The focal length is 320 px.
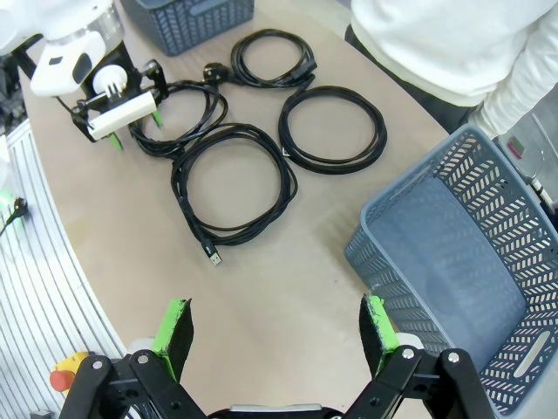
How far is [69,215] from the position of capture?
413 millimetres

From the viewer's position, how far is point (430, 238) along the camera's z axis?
1.363 ft

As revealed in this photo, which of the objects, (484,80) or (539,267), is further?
(484,80)

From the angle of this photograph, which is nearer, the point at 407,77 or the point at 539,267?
the point at 539,267

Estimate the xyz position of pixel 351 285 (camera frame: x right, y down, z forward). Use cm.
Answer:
(9.4, 8.9, 39.7)

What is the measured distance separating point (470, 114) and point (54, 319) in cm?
92.7

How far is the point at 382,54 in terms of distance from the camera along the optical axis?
510 millimetres

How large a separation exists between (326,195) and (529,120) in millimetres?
1448

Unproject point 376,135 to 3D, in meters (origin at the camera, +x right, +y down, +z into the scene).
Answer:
(0.150, -0.126, 0.463)

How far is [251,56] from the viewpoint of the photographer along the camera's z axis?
518 millimetres

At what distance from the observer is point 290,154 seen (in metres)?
0.443

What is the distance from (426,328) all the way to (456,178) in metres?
0.239

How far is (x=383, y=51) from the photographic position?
0.500m

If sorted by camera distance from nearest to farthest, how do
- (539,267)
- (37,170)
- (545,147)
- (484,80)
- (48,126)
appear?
(539,267), (484,80), (48,126), (37,170), (545,147)

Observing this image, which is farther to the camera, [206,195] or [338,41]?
[338,41]

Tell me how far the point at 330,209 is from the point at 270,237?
0.091 meters

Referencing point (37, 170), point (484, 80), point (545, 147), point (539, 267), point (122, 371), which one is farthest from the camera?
point (545, 147)

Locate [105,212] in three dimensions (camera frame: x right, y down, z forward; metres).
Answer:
(-0.257, -0.006, 0.416)

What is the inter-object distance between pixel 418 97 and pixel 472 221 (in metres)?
0.264

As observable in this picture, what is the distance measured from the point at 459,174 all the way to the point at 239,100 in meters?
0.359

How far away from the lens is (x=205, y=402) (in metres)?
0.341

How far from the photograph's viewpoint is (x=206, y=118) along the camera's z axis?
0.457 m

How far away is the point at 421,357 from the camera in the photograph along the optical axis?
9.0cm
